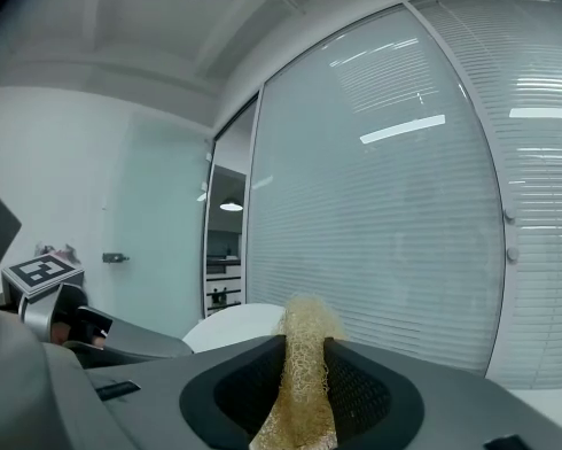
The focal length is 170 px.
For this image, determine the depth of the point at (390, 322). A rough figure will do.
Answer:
37 centimetres.
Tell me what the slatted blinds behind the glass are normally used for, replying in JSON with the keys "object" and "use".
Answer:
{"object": "slatted blinds", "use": "controlling light and giving privacy"}
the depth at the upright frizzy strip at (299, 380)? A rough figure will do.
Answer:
8 centimetres.
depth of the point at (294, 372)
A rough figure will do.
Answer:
8 centimetres.
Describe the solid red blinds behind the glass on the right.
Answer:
The blinds behind the glass on the right are pale white or grey, not red.
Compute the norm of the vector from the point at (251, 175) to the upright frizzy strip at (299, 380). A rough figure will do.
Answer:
108 centimetres.
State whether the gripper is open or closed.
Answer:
Closed around a fibrous, tan strip
